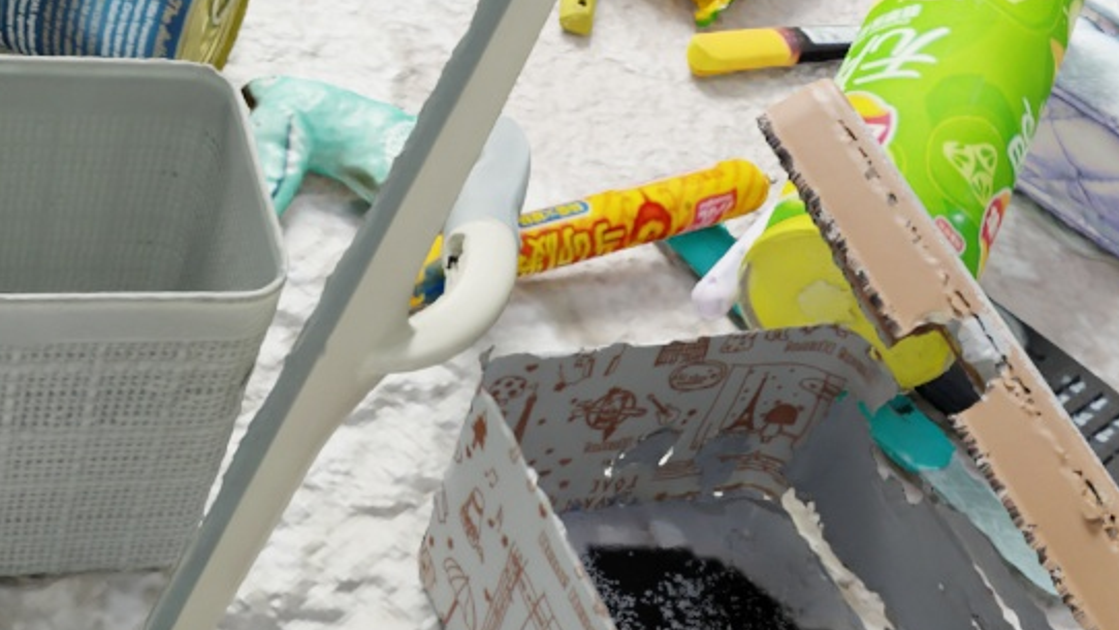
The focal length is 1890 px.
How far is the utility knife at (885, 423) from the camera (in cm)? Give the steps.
Edge pixels: (683, 234), (1056, 588)
True size parallel to the image plane ~ 17.1 cm
Size in the image = sqrt((1056 - 683)**2 + (588 - 234)**2) = 514 px
Depth = focal length * true size / size in the image = 1890 * 17.1 / 514 = 62.9 cm
